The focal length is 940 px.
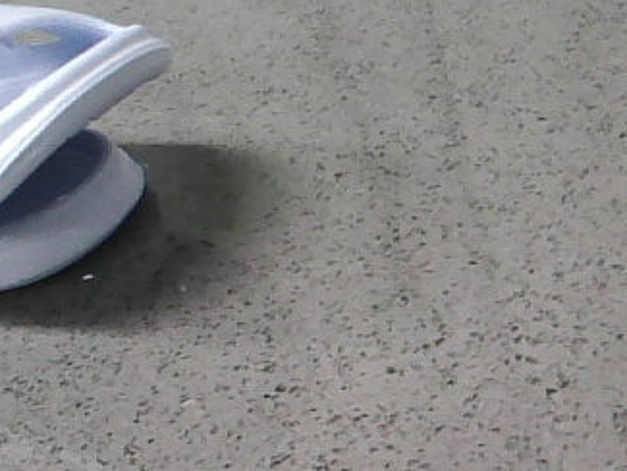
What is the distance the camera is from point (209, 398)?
0.881ft

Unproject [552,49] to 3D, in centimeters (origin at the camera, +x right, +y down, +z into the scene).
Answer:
(9.1, -7.1, 35.9)

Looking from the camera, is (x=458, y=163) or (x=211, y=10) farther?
(x=211, y=10)

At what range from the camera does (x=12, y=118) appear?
257mm

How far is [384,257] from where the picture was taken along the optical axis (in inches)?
11.54

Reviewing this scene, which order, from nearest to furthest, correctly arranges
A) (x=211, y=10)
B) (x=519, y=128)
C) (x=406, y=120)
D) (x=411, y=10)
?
1. (x=519, y=128)
2. (x=406, y=120)
3. (x=411, y=10)
4. (x=211, y=10)

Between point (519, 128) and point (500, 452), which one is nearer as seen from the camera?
point (500, 452)

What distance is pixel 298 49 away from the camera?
0.42 meters

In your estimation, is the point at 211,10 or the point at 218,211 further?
the point at 211,10

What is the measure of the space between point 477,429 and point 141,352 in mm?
115

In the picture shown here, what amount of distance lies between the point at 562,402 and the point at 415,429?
0.04 metres

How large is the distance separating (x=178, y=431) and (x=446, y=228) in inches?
4.02

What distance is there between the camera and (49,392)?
29.3 centimetres

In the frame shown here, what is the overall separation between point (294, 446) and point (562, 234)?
0.10m

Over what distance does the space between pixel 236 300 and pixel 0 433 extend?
0.258ft

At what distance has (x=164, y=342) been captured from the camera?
29.5 centimetres

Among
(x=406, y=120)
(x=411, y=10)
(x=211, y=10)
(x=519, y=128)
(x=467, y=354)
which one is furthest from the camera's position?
(x=211, y=10)

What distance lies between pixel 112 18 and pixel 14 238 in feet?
0.78

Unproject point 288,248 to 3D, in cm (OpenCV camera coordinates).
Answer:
(-0.8, 0.4, 31.3)

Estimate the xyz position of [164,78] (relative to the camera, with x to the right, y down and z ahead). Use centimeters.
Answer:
(-6.7, -7.1, 44.4)

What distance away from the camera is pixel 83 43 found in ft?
1.02

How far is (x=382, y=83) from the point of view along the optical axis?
379 millimetres

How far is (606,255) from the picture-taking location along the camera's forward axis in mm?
262
